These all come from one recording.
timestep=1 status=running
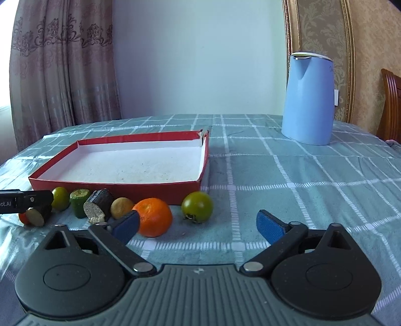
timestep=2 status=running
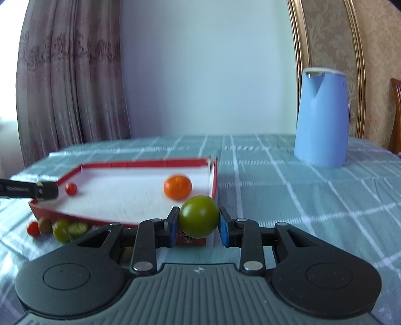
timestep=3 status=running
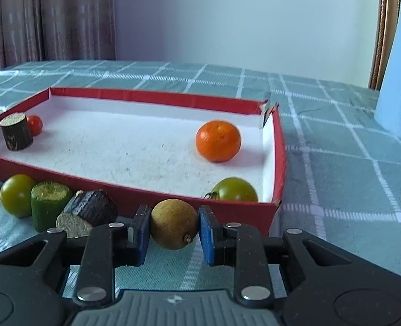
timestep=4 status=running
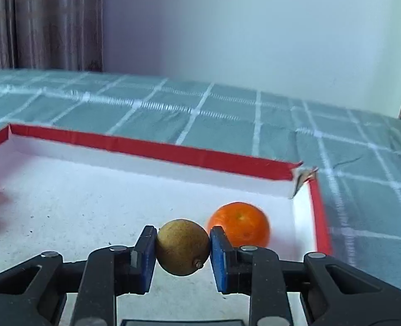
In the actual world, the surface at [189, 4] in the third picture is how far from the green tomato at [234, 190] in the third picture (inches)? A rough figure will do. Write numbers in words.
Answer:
forty-five inches
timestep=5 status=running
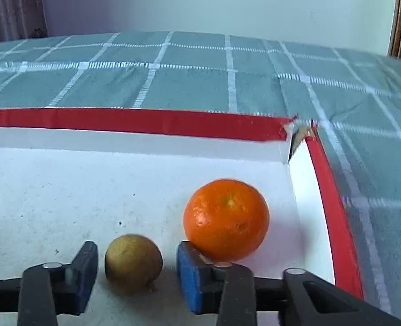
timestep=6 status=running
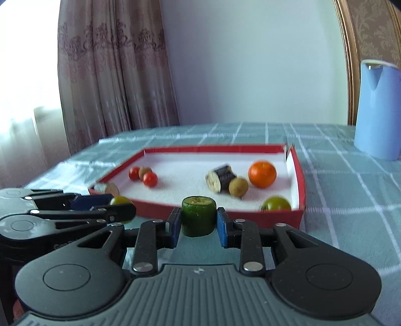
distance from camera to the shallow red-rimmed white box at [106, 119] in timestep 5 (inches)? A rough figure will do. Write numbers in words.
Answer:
nine inches
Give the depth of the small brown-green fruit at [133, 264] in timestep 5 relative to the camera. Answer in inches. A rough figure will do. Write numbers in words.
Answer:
five inches
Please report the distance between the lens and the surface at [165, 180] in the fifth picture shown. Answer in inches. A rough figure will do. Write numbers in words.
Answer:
nine inches
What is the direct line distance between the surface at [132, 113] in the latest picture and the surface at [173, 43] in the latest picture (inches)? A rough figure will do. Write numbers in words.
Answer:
twenty-six inches
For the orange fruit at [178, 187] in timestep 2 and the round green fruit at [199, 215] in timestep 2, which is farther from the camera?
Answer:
the orange fruit
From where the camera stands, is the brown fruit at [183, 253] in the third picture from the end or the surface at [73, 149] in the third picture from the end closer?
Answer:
the brown fruit at [183, 253] in the third picture from the end
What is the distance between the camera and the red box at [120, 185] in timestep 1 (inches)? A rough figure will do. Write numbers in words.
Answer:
nine inches
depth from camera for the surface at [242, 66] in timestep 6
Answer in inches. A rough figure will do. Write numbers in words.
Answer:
forty-one inches
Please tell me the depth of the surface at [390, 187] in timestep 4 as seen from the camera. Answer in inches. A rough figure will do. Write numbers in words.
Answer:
thirteen inches
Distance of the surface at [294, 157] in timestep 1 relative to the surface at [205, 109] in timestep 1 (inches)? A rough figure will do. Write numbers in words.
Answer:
thirty-seven inches
